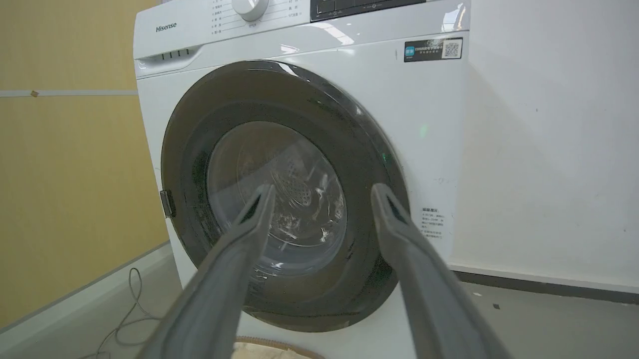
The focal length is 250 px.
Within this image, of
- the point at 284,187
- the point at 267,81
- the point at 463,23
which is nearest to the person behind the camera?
the point at 463,23

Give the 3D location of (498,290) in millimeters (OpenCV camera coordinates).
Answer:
(624, 388, 829)

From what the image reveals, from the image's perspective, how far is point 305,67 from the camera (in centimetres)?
36.2

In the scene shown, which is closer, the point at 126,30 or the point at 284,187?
the point at 284,187

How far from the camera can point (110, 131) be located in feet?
2.948

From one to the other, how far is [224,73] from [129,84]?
0.813 metres

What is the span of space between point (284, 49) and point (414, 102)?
8.11 inches

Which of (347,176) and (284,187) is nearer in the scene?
(347,176)

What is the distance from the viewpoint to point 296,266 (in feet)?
1.639

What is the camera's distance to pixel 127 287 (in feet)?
3.226

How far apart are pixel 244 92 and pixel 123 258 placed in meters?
1.042

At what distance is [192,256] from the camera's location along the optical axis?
52.8 centimetres

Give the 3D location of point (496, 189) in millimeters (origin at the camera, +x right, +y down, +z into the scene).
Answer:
(551, 33, 748)

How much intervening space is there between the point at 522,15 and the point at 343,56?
610mm

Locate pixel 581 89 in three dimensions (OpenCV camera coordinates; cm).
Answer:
(68.9, -23.4, 60.4)

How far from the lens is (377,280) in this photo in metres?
0.379

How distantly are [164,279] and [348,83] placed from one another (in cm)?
112.3

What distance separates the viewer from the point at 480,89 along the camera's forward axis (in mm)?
686

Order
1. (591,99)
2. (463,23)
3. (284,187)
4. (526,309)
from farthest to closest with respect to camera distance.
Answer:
(526,309) > (591,99) > (284,187) > (463,23)

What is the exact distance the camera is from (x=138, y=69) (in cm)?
48.6

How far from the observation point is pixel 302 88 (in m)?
0.344

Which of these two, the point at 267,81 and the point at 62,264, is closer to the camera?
the point at 267,81

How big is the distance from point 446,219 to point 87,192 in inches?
44.68
